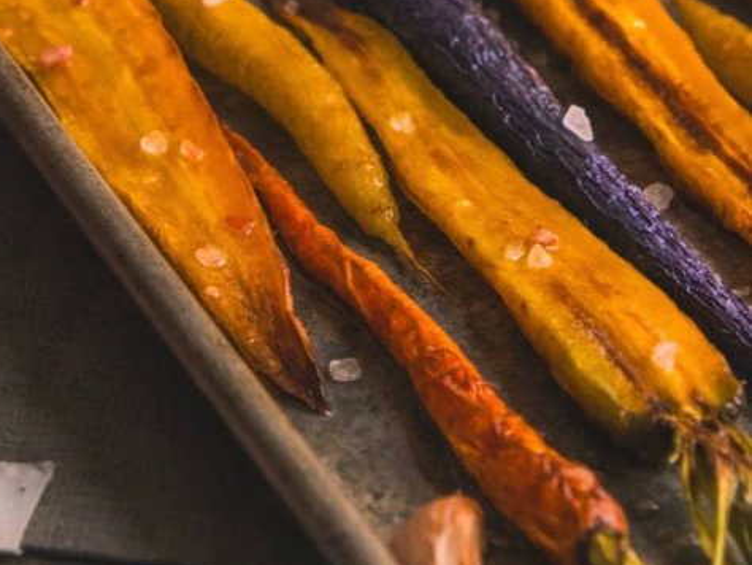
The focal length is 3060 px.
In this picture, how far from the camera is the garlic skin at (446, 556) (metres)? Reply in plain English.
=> The garlic skin at (446, 556) sits 0.557 metres from the camera.
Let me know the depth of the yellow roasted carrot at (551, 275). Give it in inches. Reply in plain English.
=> From the viewpoint of this photo, the yellow roasted carrot at (551, 275) is 25.1 inches away.
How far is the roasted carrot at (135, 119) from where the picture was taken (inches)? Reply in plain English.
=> Seen from the camera, the roasted carrot at (135, 119) lies at a depth of 27.0 inches.
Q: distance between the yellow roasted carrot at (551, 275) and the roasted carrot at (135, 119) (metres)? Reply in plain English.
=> A string stretched from the yellow roasted carrot at (551, 275) to the roasted carrot at (135, 119) would measure 0.106 metres.
